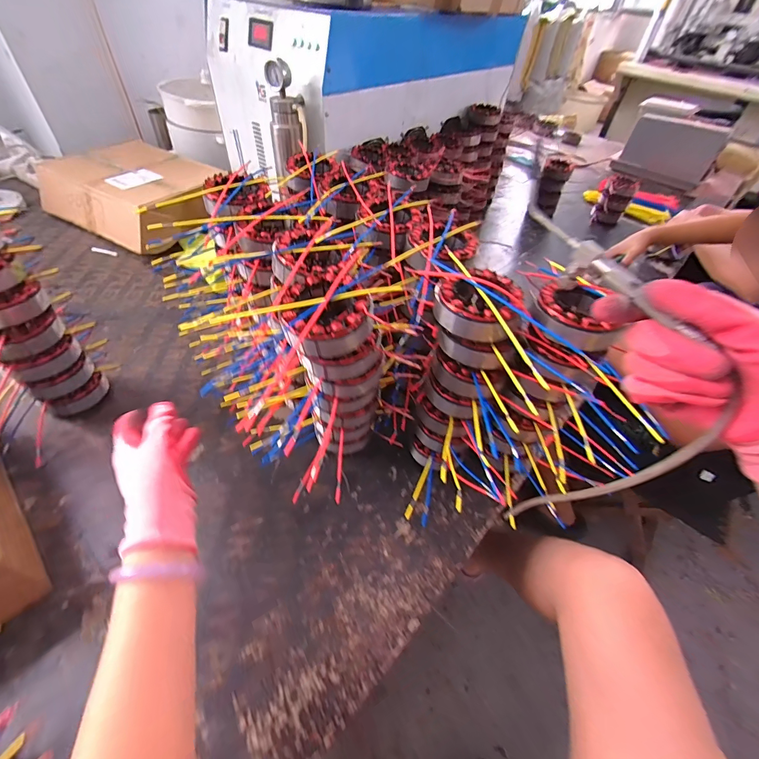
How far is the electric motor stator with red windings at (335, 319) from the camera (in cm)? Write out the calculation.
Endpoints: (279, 321), (372, 321)
True span ≈ 8.9 cm
Span in the image = 372 - 279 = 93 px
Focal length ≈ 370 px
Depth = focal length · true span / span in the image = 370 · 8.9 / 93 = 35.4 cm
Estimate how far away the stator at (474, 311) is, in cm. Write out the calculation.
Endpoints: (433, 306), (524, 306)
True span ≈ 9.1 cm
Span in the image = 524 - 433 = 91 px
Depth = focal length · true span / span in the image = 370 · 9.1 / 91 = 37.0 cm
